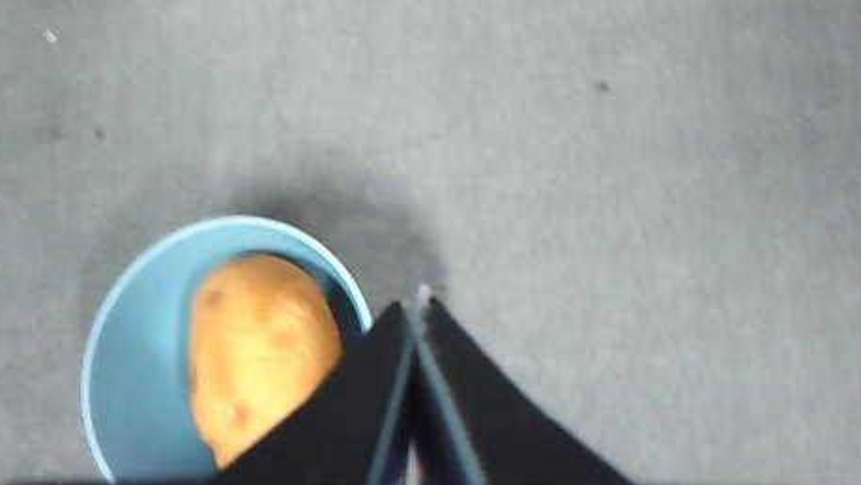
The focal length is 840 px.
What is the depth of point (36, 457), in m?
0.388
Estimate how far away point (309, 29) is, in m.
0.416
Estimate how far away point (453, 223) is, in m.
0.379
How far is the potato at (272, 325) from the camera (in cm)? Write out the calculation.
Real span ≈ 6.4 cm
Opposite edges: (189, 392), (321, 287)
Span in pixels = sqrt((321 - 189)^2 + (392 - 287)^2) = 169 px
Depth = focal length * real span / span in pixels = 840 * 6.4 / 169 = 31.8 cm
